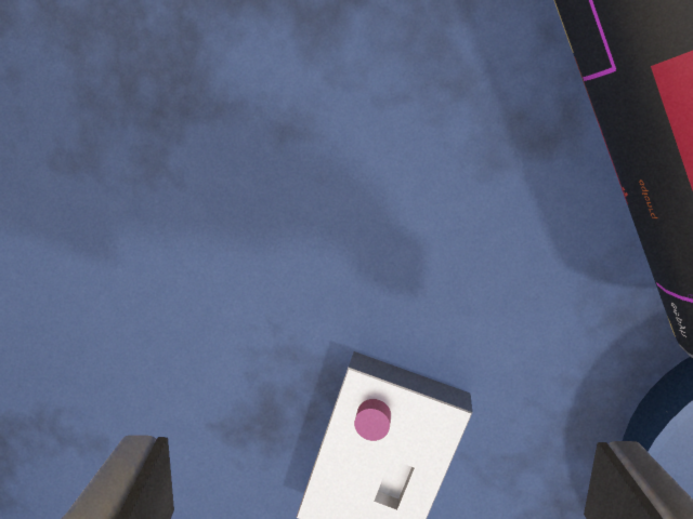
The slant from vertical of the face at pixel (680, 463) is 90°.
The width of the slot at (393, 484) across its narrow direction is 0.9 cm.
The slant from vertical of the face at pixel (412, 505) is 90°.
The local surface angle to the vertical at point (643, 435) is 3°.
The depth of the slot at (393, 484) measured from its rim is 0.6 cm.
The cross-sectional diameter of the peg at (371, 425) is 1.2 cm.
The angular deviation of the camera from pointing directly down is 17°.
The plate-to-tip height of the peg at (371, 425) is 0.7 cm.
